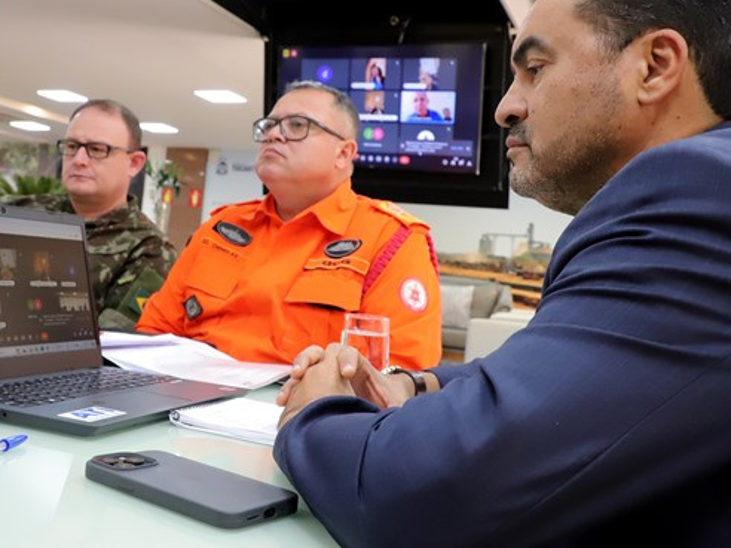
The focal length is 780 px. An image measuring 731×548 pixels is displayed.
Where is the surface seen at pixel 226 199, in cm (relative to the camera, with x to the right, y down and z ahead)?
(-234, -125, 1305)

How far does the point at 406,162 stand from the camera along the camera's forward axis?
393cm

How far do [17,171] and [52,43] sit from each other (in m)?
7.19

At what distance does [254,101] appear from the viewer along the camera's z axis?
8975mm

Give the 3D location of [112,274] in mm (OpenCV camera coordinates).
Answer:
(-765, 0, 2331)

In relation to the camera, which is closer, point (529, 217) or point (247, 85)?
point (247, 85)

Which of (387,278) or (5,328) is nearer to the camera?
(5,328)

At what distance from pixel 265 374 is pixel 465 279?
19.9 feet

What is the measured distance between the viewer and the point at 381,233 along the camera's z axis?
1.95 m

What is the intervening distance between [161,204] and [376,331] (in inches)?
476

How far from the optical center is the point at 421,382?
1.13m

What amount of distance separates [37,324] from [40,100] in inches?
382

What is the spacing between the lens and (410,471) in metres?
0.59

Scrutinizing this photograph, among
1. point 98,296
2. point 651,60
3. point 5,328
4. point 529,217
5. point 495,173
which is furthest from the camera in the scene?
point 529,217

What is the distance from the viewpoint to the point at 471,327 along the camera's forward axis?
4.26 m

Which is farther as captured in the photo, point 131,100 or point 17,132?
point 17,132

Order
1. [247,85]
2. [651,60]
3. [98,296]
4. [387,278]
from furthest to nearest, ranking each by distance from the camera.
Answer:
[247,85] → [98,296] → [387,278] → [651,60]

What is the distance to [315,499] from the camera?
0.64m

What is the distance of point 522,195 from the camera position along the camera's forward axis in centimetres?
106

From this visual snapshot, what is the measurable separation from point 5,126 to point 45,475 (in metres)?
12.7

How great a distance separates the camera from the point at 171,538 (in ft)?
1.93

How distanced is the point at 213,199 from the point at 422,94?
376 inches

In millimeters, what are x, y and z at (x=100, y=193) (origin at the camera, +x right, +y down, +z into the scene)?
(-866, -262, 2514)
